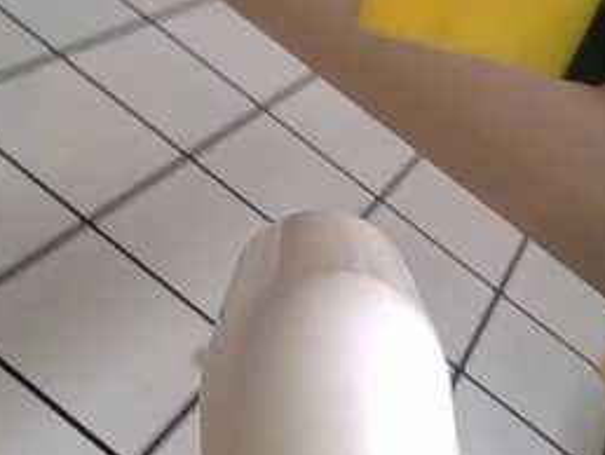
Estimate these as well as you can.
| the point at 329,118 depth | 668 mm. |
| the point at 24,345 minus the point at 240,385 depth | 319 mm. |
| the point at 502,240 range from camera | 666 mm. |
| the point at 245,435 depth (from camera) | 70 mm. |
| the point at 587,5 camera range | 179 mm. |
